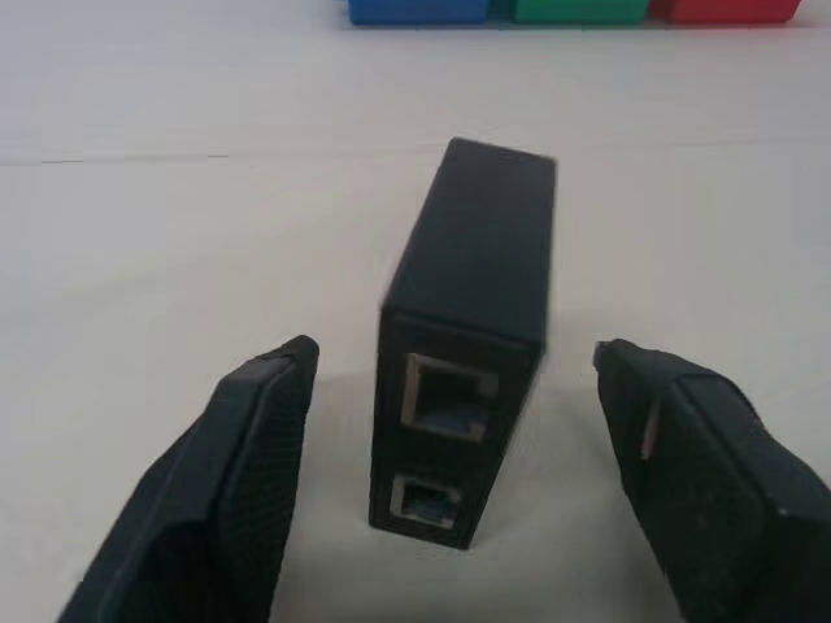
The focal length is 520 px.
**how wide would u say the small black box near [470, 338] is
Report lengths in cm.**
Roughly 2.1 centimetres.

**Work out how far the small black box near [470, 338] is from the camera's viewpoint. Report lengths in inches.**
Somewhere near 2.5 inches.

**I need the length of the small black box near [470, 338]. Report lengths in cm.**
Roughly 7.5 centimetres at its longest.

